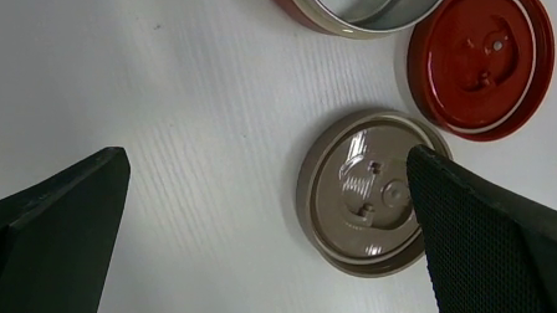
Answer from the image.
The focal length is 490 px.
- Which would be the incorrect pick if the instruction was 'take the one on the left in this view', the red lid near (x=481, y=57) or the tan lid near (x=357, y=214)?
= the red lid
- If someone at the camera is told to take the rightmost of the two, which do they pick, the red lid near (x=481, y=57) or the tan lid near (x=357, y=214)?
= the red lid
